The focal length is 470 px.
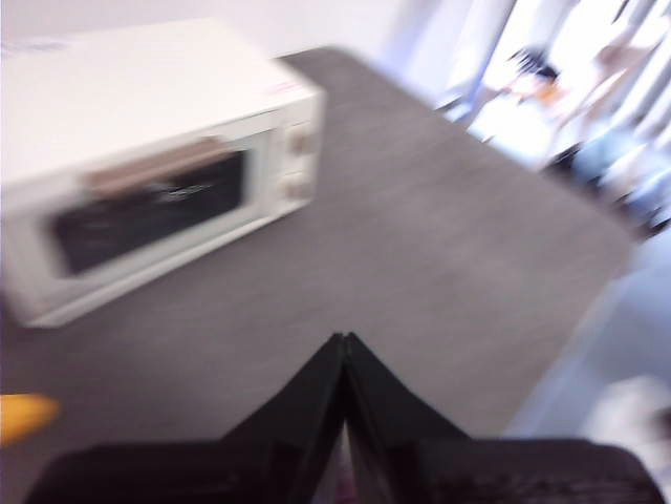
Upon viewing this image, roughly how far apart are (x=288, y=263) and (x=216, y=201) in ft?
0.442

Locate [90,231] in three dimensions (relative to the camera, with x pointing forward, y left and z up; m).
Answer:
(0.454, 0.240, 0.020)

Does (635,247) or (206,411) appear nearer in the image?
(206,411)

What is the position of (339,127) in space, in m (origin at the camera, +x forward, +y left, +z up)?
(0.892, 0.008, 0.234)

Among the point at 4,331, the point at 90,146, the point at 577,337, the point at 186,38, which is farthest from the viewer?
the point at 577,337

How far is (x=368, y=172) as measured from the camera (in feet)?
2.663

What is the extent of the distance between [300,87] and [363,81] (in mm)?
534

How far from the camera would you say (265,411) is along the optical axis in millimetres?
89

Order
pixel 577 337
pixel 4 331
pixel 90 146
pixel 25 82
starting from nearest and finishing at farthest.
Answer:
pixel 90 146
pixel 25 82
pixel 4 331
pixel 577 337

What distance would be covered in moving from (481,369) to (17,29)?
0.756 metres

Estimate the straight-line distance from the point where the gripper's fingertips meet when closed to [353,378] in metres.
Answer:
0.021

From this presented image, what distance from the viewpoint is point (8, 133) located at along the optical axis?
0.402 m

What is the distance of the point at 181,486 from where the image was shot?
0.052 m

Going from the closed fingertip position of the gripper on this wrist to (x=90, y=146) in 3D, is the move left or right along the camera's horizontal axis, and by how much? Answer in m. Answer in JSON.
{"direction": "left", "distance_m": 0.218}

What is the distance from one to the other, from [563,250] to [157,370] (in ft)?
2.057

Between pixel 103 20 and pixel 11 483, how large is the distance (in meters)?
0.634

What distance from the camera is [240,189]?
56.6 centimetres

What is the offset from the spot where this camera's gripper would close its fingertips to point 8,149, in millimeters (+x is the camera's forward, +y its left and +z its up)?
(266, 273, 114)

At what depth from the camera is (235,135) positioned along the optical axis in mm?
499

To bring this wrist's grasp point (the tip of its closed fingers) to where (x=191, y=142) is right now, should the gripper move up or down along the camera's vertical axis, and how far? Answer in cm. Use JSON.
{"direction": "up", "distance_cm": 13.7}

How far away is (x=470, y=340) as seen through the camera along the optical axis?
1.999ft

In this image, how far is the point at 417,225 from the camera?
2.442 ft

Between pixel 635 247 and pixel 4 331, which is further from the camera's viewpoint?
pixel 635 247

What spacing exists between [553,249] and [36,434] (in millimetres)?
724

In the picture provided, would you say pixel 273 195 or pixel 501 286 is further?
pixel 501 286

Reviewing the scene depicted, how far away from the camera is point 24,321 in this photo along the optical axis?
0.509 metres

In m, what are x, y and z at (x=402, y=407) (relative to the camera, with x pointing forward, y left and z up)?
(0.089, -0.011, -0.029)
